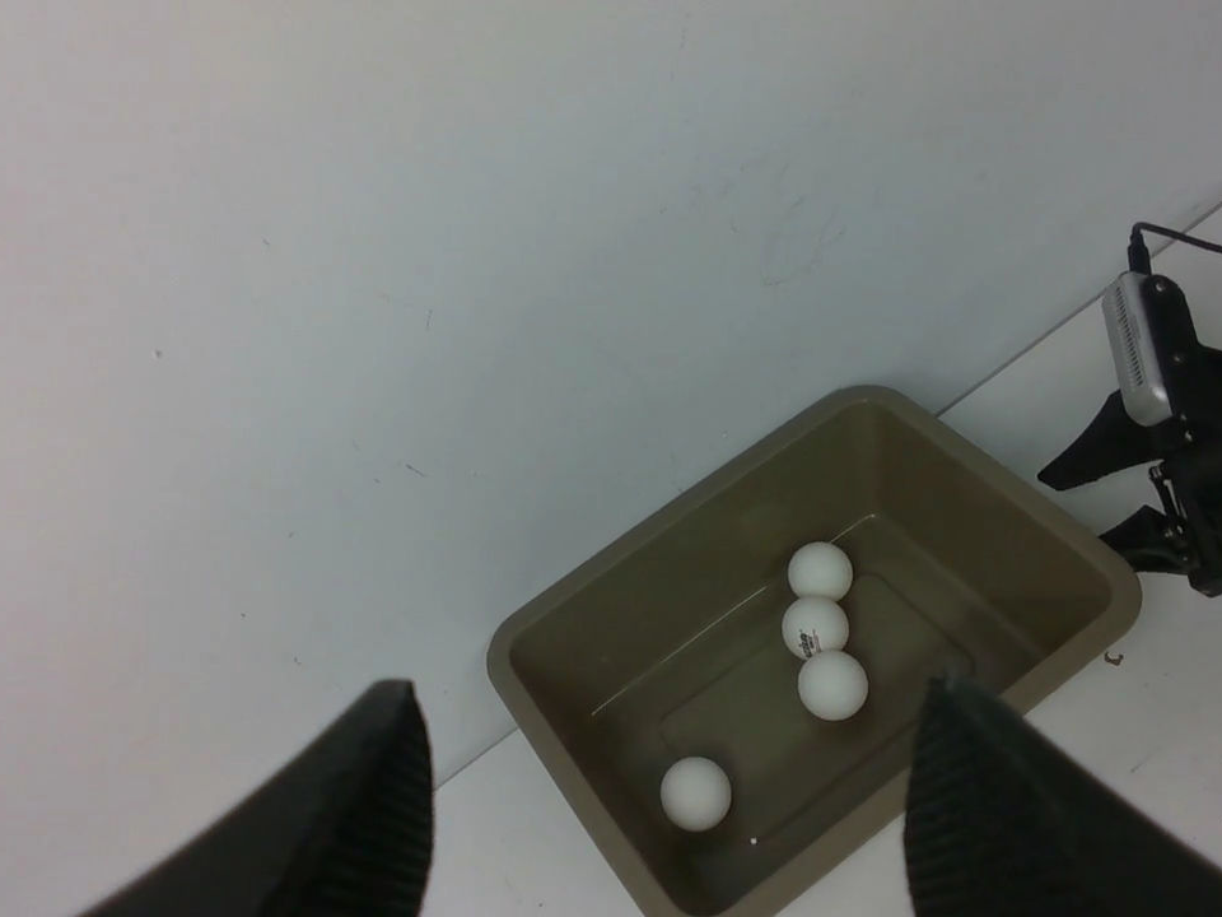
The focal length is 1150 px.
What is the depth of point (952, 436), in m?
0.680
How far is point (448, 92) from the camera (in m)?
0.456
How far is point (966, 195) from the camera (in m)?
0.688
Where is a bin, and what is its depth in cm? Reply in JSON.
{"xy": [537, 637], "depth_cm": 65.1}
